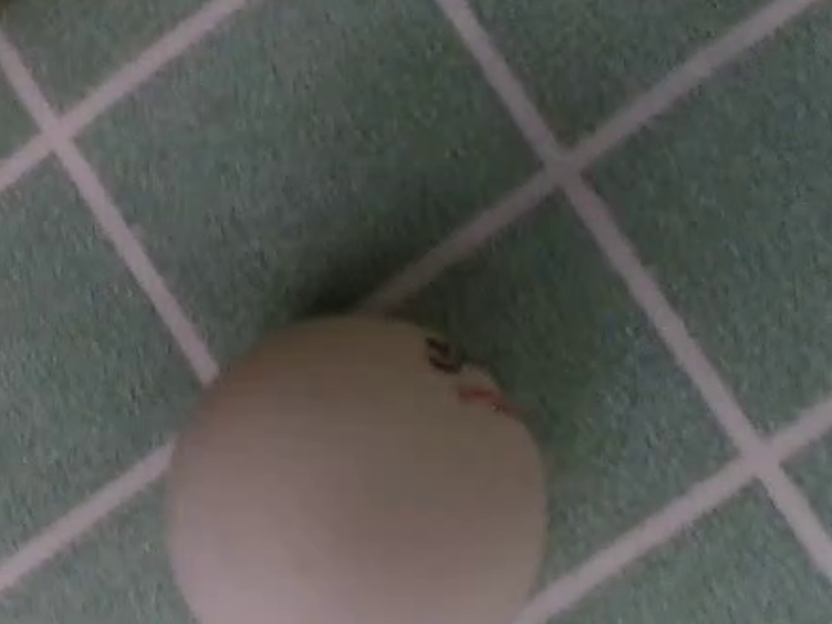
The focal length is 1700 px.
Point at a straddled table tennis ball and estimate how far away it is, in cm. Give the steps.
Pixel: (354, 486)
Edge pixels: (167, 511), (545, 511)
Apparent span = 545 − 167 = 378 px
True span ≈ 3.8 cm
Depth = focal length × true span ÷ apparent span = 1700 × 3.8 ÷ 378 = 17.1 cm
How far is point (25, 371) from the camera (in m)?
0.206
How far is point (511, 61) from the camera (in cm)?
19.6
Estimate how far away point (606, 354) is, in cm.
19.4
